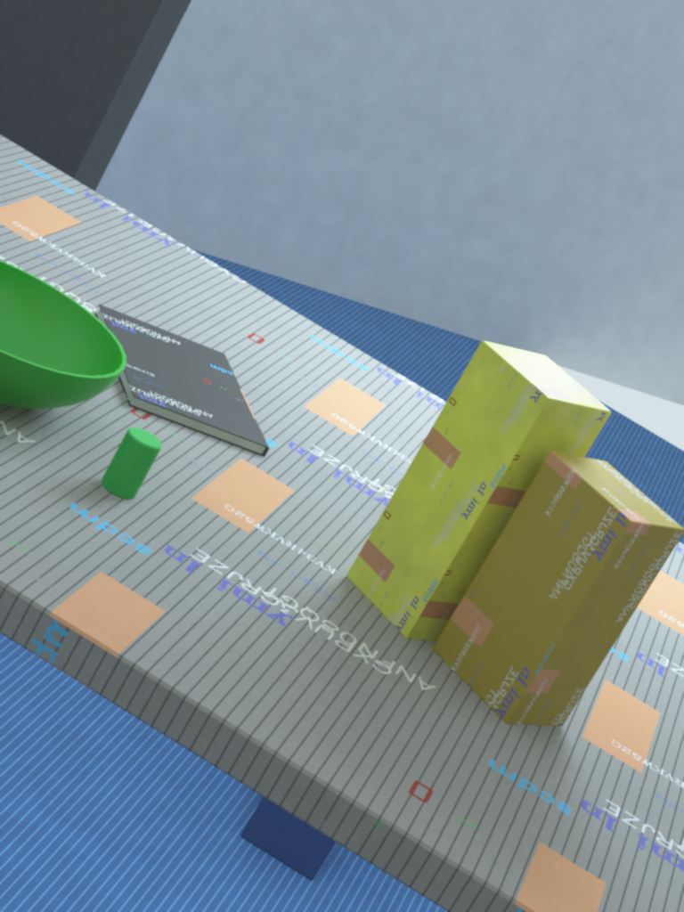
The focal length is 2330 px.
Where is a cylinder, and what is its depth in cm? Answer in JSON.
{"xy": [131, 463], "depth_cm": 159.8}
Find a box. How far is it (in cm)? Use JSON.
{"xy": [470, 484], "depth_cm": 161.7}
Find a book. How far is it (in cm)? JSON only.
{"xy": [183, 382], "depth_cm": 185.4}
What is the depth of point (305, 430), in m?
1.929
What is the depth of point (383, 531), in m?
1.669
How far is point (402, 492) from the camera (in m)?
1.661
